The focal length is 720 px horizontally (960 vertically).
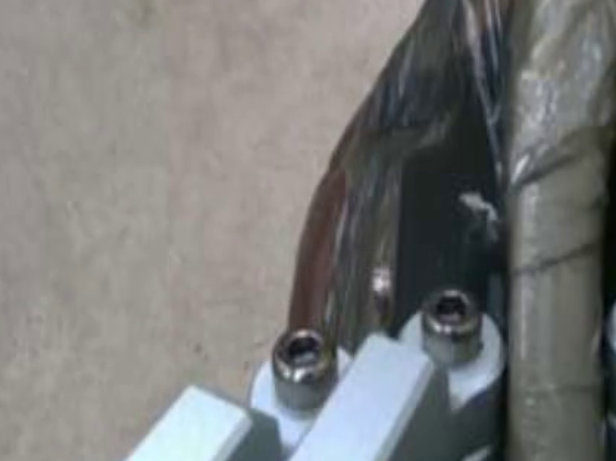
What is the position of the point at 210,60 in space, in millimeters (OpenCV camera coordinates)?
(-70, -96, 547)

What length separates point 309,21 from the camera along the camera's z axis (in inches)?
21.82

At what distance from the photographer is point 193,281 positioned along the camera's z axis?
0.466 meters

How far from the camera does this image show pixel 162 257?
0.475 metres

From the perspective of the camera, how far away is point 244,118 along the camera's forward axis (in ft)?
1.703

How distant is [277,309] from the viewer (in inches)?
17.80

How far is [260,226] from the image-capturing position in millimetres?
479

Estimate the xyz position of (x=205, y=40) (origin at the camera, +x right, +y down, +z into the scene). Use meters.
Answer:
(-0.076, -0.109, 0.558)

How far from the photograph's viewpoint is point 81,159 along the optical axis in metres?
0.513

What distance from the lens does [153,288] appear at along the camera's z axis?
466 mm

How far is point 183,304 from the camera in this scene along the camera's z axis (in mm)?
460

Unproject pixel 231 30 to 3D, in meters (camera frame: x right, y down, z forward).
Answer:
(-0.057, -0.116, 0.560)

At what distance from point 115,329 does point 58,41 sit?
0.666 ft
